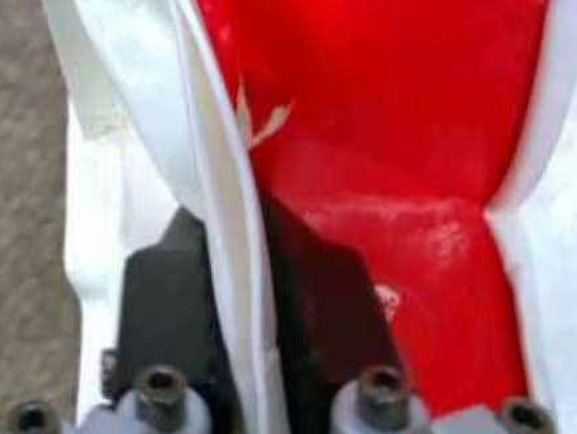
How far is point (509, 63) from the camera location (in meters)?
0.128

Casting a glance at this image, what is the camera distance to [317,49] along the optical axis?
12.3cm

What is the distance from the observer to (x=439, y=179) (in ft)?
0.439

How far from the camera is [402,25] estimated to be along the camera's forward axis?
12.4cm

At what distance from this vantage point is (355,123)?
0.129m

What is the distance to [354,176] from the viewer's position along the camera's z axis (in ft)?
0.434

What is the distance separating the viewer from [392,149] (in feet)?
0.433

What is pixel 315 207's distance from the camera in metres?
0.132

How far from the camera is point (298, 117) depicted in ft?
0.419
